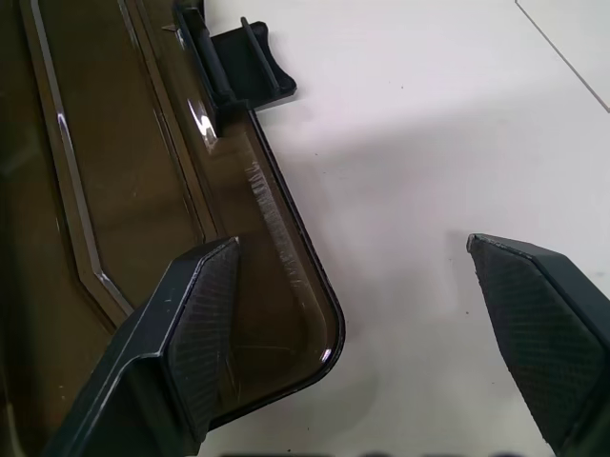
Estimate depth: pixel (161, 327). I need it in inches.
2.5
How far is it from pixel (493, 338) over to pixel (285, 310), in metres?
0.060
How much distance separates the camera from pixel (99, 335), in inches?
3.7
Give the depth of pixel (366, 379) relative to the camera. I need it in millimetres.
97
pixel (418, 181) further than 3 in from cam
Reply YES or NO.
YES
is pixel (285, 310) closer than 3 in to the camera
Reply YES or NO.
NO
